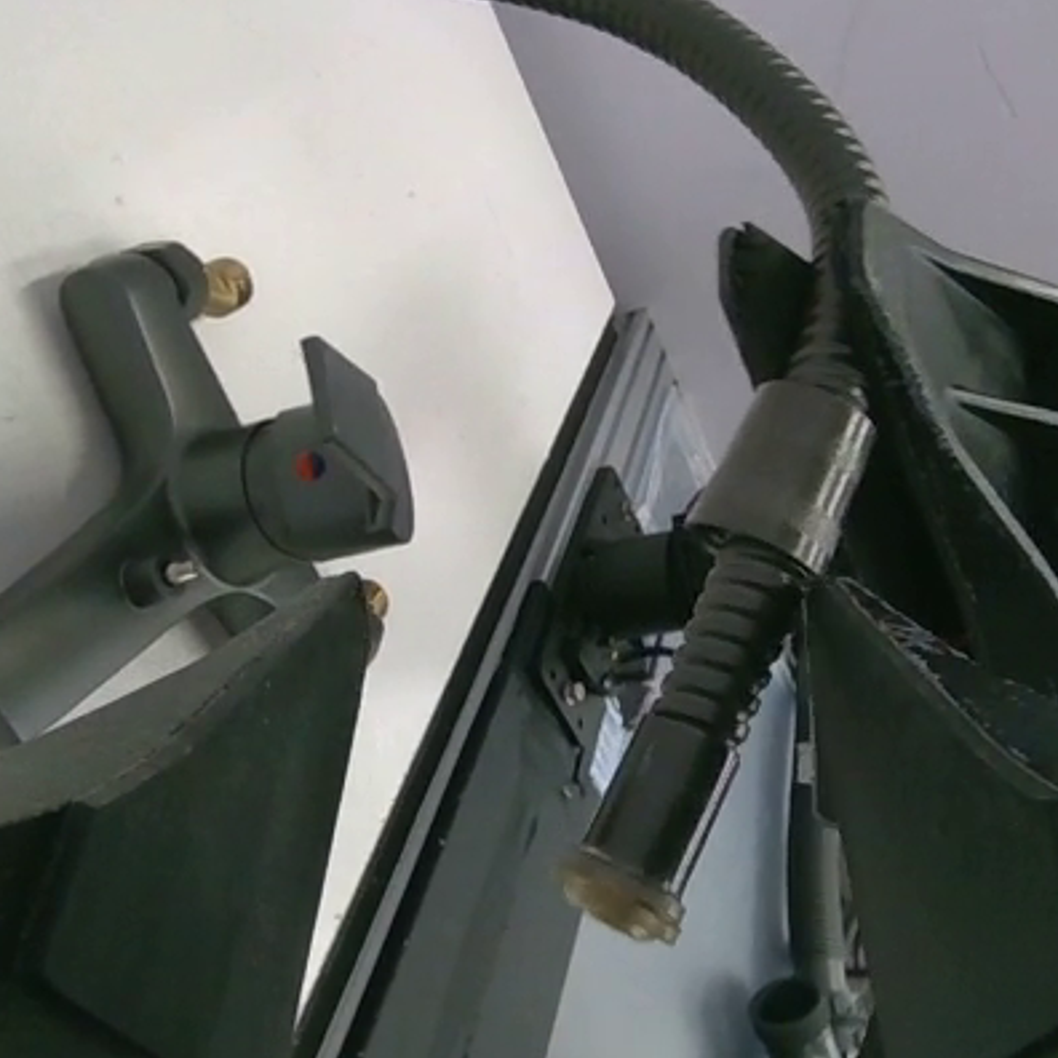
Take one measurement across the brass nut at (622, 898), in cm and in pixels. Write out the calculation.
True size ~ 1.5 cm
Opposite edges: (565, 866), (676, 929)
Size in pixels = sqrt((676 - 565)**2 + (929 - 866)**2) = 128 px
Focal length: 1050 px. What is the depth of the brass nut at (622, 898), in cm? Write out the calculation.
Distance from the camera = focal length * true size / size in pixels = 1050 * 1.5 / 128 = 12.3 cm
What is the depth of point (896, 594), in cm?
19.0
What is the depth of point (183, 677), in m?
0.104
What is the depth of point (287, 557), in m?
0.329
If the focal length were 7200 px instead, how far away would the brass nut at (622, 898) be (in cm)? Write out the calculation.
Distance from the camera = focal length * true size / size in pixels = 7200 * 1.5 / 128 = 84.4 cm
